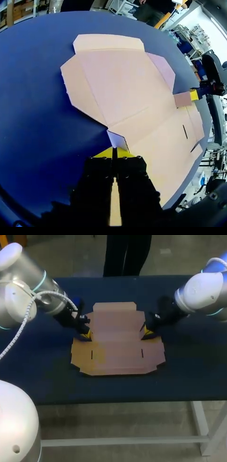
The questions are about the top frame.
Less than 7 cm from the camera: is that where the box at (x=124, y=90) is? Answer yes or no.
No.

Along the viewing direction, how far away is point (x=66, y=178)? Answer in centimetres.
9.6

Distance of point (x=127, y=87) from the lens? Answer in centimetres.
16.4

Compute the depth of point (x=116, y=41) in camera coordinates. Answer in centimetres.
17.7

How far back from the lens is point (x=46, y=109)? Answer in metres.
0.109

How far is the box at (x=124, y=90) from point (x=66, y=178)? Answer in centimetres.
15.6

